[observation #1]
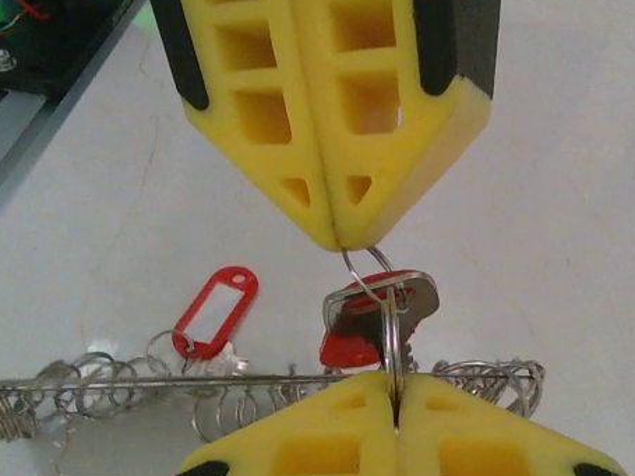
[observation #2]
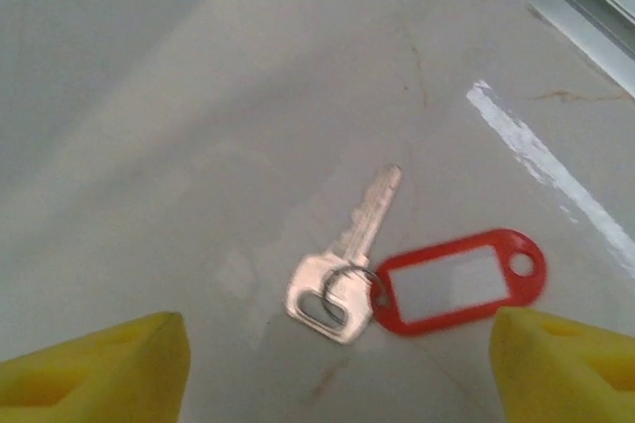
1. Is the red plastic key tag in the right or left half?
right
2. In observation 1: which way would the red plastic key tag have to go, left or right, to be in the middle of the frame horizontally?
right
